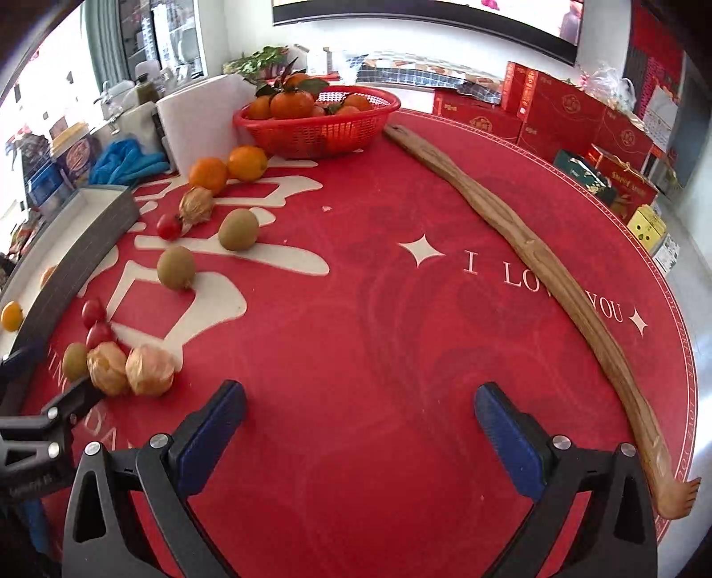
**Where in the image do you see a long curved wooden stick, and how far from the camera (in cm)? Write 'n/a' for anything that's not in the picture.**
[534, 262], 14.8 cm

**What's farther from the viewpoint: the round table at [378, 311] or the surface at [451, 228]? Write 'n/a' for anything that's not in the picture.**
the surface at [451, 228]

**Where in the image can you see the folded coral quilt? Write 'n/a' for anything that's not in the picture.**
n/a

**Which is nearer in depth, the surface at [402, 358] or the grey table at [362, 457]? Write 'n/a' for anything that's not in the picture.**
n/a

